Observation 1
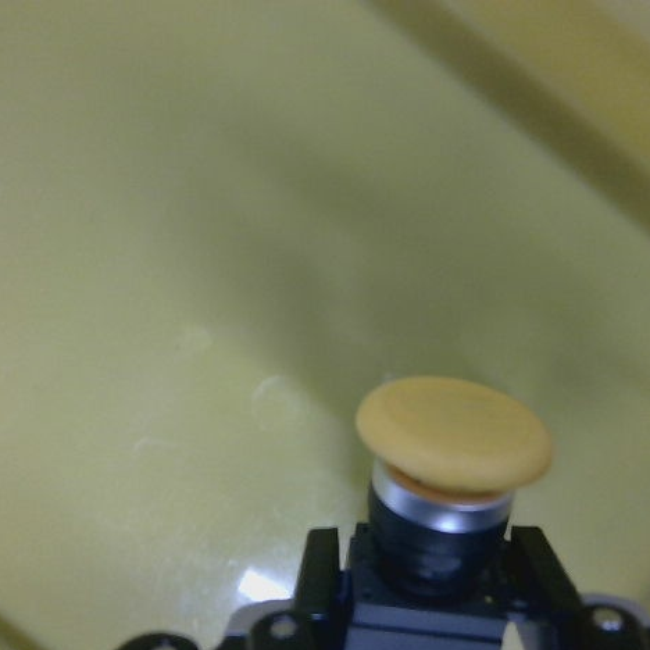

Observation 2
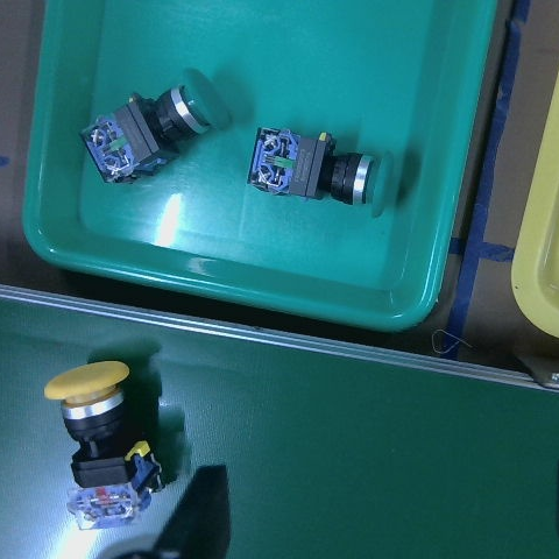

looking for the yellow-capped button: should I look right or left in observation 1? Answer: right
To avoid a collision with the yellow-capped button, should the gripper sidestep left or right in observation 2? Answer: right
